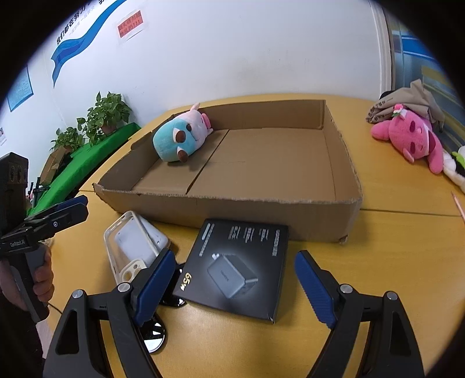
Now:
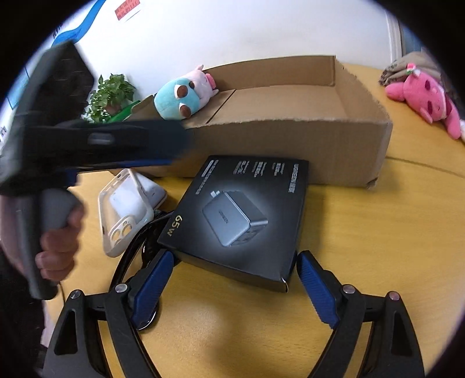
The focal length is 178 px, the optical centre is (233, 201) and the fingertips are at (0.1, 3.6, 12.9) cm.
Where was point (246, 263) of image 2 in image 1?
[244, 309]
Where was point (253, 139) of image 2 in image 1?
[245, 211]
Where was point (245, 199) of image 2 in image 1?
[239, 262]
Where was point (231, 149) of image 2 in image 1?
[225, 213]
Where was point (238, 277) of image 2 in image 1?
[238, 317]
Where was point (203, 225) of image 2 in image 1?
[209, 282]
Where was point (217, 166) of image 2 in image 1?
[214, 230]
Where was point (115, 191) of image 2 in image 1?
[119, 231]
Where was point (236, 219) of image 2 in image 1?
[234, 277]
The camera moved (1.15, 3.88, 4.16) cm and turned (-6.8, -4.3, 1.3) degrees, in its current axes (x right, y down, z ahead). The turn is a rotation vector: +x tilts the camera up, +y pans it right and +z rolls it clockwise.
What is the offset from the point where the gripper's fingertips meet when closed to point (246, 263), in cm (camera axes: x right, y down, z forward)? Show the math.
Same point in image 1: (244, 309)
Lens distortion: too large to triangulate
Estimated depth: about 9.8 cm
Right of the camera: about 0.7 cm
Down from the camera: about 3.6 cm
Offset = (right, down, depth) - fingertips = (0.7, 3.6, 9.8) - (0.1, 3.6, 12.9) = (0.6, 0.0, -3.1) cm
If I closed now, would that point be between the fingertips? maybe
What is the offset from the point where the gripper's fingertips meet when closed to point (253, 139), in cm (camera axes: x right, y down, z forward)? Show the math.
Same point in image 1: (245, 211)
Lens distortion: small
Corrected for the turn = (245, 211) rotated by (6.8, 4.3, -1.3) degrees = (259, 189)
Parallax in y = 189 - 139 = 50 px
Pixels from centre = 189 - 201 = -12 px
Depth = (focal length * move down - pixels from centre * move ahead) / parallax = (178 * 3.88 - (-12) * 4.16) / 50 = (690.64 - (-49.92)) / 50 = 740.56 / 50 = 14.8 cm
Right of the camera: about 1.8 cm
Down from the camera: about -5.3 cm
Offset = (right, down, depth) - fingertips = (1.8, -5.3, 14.8) - (0.1, 3.6, 12.9) = (1.7, -8.9, 1.9) cm
If I closed now, would that point be between the fingertips? no
